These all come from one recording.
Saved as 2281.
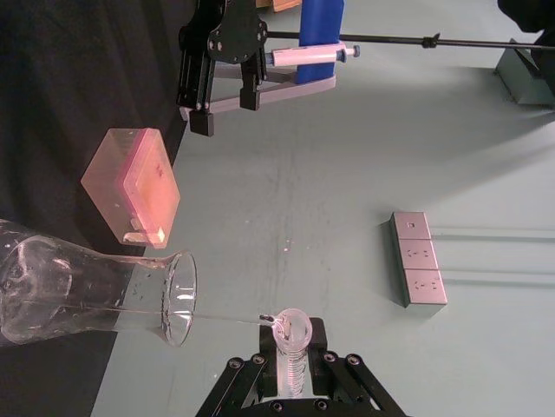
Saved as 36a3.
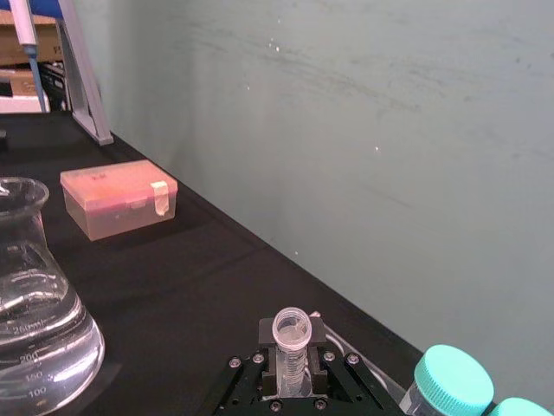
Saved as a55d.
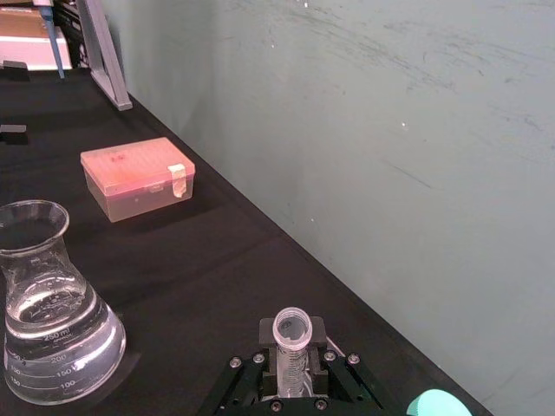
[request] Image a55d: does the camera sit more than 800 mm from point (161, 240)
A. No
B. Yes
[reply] A
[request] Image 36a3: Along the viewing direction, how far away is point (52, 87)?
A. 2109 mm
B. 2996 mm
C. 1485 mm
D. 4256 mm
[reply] C
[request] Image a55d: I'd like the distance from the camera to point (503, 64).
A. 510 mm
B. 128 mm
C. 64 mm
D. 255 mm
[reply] A
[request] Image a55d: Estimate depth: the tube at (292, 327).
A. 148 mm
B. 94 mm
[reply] A
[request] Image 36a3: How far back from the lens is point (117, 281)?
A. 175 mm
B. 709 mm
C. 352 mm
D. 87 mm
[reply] C
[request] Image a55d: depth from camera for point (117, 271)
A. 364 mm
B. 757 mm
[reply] A
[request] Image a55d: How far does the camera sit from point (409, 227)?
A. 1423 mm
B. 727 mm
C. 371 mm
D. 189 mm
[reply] B
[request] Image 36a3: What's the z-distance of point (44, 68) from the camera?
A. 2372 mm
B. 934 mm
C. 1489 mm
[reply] C
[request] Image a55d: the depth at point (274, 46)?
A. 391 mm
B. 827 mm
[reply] B
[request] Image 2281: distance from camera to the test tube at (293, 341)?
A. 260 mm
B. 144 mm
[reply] B
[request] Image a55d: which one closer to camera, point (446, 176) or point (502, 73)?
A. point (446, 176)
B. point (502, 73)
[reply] B
